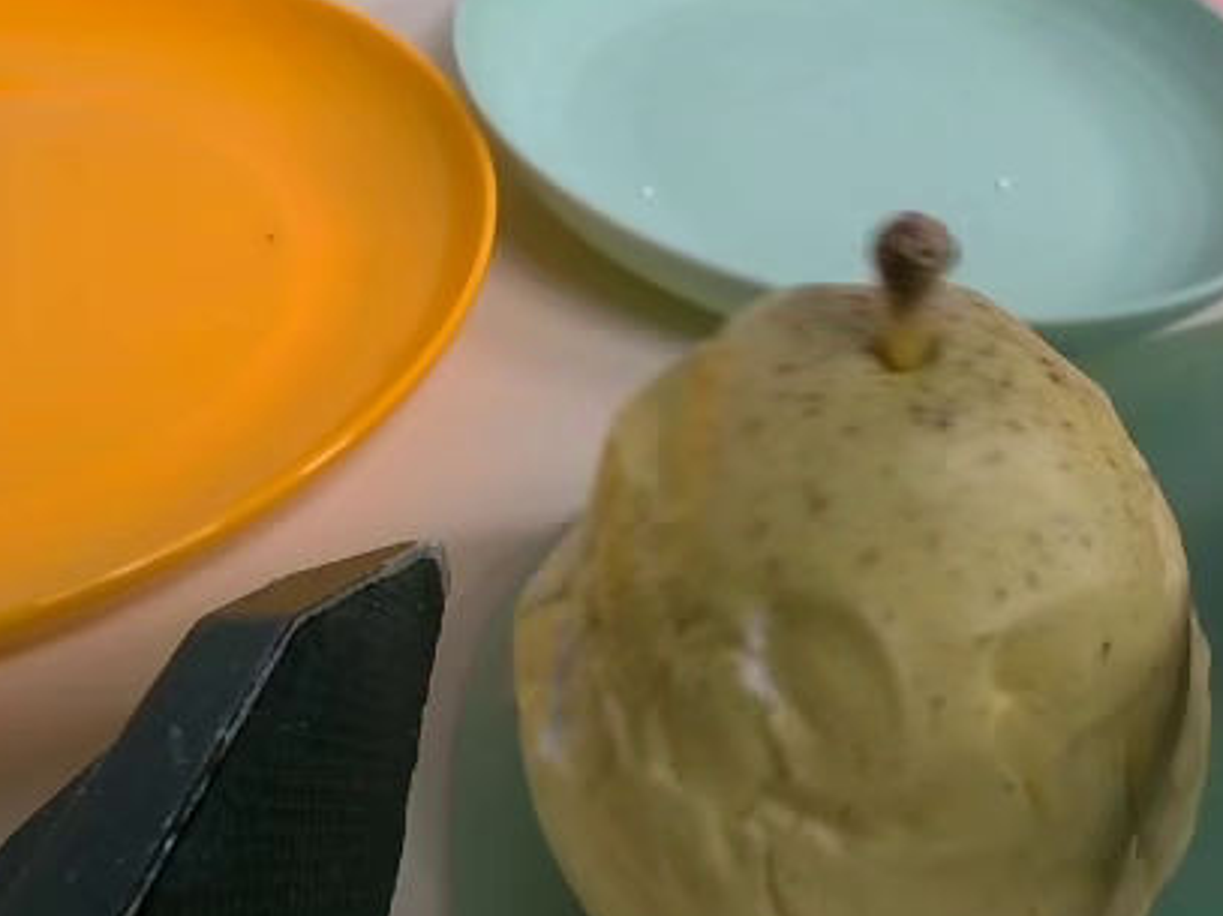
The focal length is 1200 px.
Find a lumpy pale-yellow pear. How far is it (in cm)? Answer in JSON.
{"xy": [863, 656], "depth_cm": 8.4}
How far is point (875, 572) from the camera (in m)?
0.084
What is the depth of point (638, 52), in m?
0.291
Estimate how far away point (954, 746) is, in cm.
8.5
